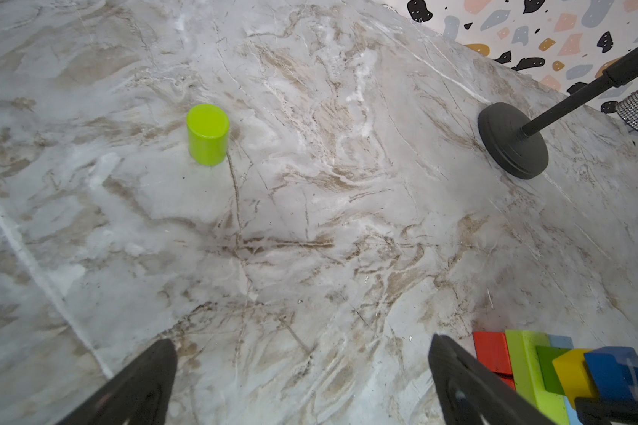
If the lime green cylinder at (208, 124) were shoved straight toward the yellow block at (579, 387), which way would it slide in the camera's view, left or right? right
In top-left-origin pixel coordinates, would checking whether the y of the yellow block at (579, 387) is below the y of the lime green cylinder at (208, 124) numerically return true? no
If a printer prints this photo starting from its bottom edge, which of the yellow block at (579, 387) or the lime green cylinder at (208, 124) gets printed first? the yellow block
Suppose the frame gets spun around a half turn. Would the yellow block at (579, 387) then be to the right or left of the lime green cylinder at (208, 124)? left
